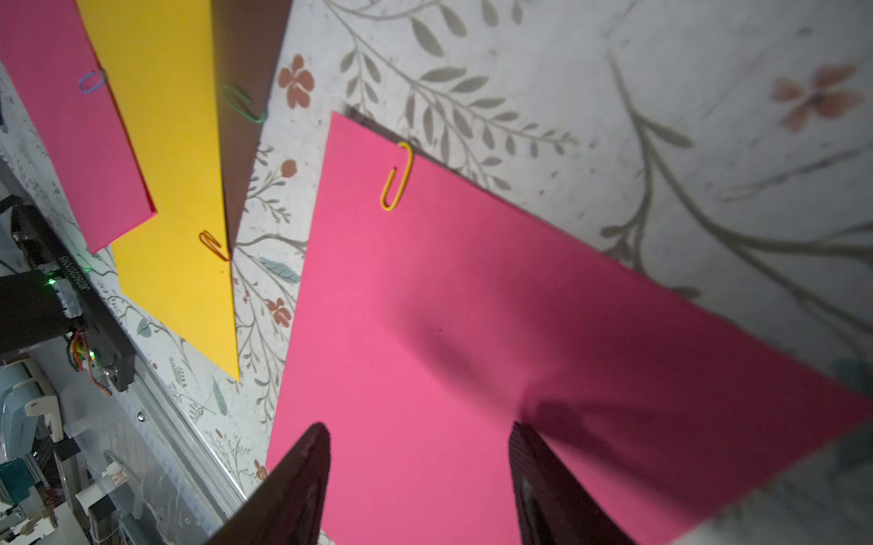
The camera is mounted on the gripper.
Along the approach direction, how far must the gripper still advance to reach the paperclip located at (207, 239)?
8.7 cm.

What's the approach distance from the fingertips to the yellow document located at (150, 38)?
10.7 cm.

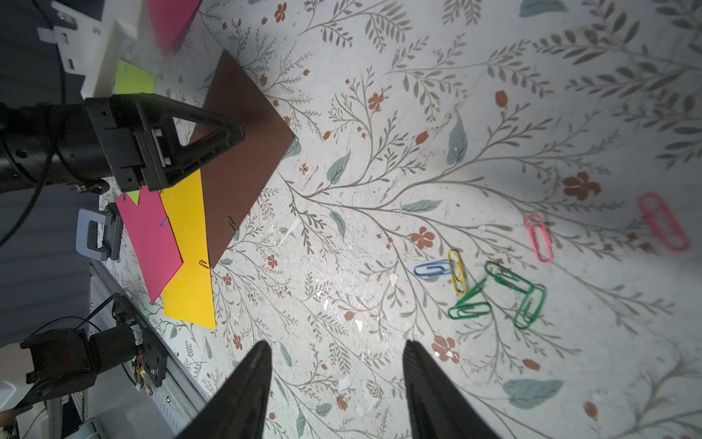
Along the approach direction, how far must the gripper still advance to reach the green paperclip located at (474, 310)?
6.0 cm.

What's the approach distance from the fingertips to the blue clip located at (435, 269)?
8.1 cm.

